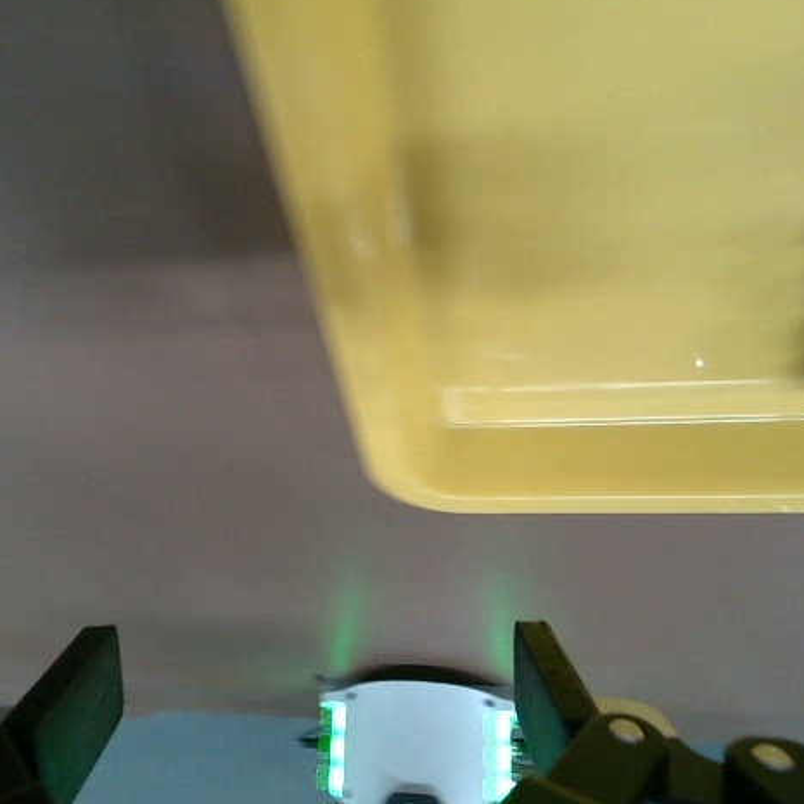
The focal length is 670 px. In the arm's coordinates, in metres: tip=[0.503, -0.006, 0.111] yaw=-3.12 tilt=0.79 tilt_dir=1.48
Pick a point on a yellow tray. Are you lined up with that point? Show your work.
Yellow tray: at (578, 194)
Spot straight below the gripper: (353, 368)
Offset right in the picture ≈ 0.062 m
Offset up in the picture ≈ 0.052 m
Picture right, in the arm's axes = (cos(yaw), sin(yaw)) = (cos(-3.12), sin(-3.12)) = (-1.000, -0.022)
Picture up, in the arm's axes = (-sin(yaw), cos(yaw)) = (0.022, -1.000)
Move = offset right · picture right + offset up · picture up = 0.062 · (-1.000, -0.022) + 0.052 · (0.022, -1.000) = (-0.061, -0.053) m
Target = tip + move = (0.503, -0.006) + (-0.061, -0.053) = (0.442, -0.059) m
Distance to move = √((-0.061)² + (-0.053)²) = 0.081 m
Lined up (within 0.02 m)? 0.081 ≥ 0.02, so no
